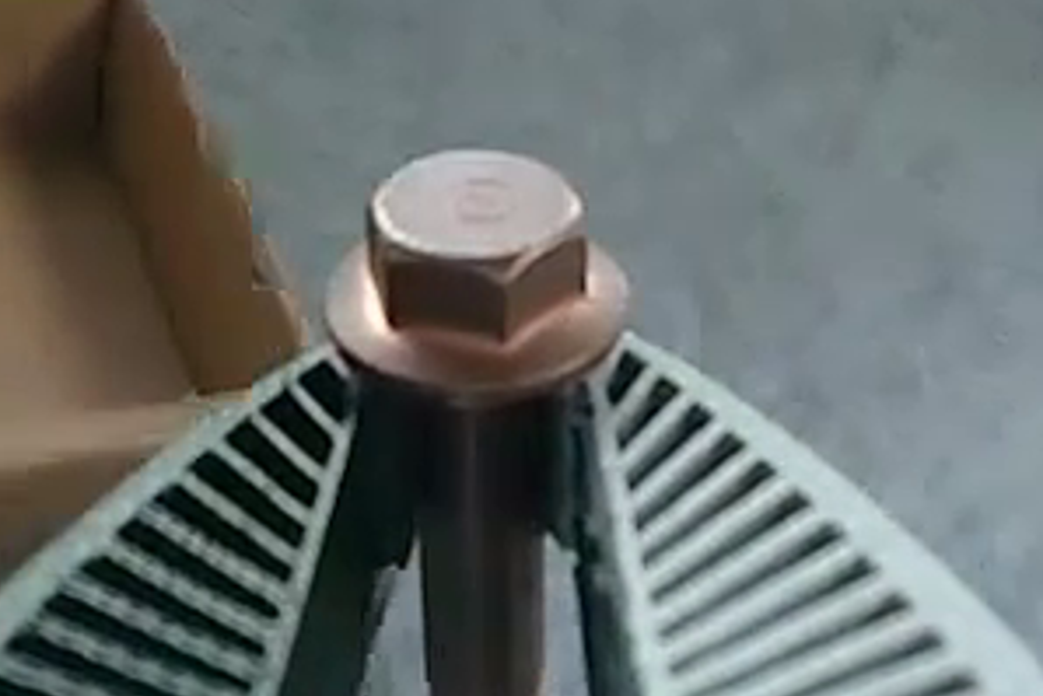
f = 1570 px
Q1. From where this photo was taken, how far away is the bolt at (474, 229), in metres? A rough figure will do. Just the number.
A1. 0.11

